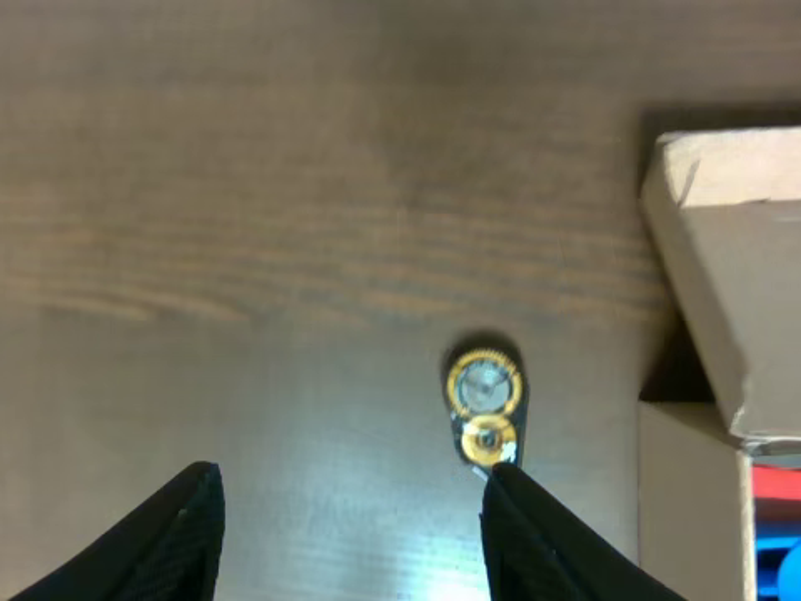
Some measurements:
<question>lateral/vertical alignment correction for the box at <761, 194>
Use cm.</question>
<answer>Right 20.7 centimeters, up 0.2 centimeters.</answer>
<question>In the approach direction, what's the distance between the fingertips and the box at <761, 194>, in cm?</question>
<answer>19.3 centimeters.</answer>
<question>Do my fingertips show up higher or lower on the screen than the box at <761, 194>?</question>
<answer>Lower.</answer>
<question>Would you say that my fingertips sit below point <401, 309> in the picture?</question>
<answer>Yes.</answer>
